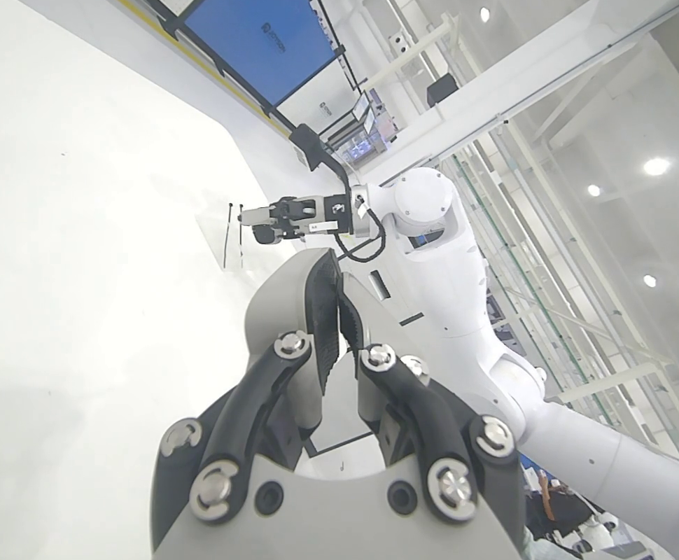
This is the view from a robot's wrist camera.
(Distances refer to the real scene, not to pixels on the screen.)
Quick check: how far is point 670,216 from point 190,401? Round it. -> 165 in
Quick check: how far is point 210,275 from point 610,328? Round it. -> 206 in
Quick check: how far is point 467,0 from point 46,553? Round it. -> 209 in
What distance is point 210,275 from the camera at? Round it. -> 17 in
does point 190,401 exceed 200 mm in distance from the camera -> yes
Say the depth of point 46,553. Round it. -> 7 in
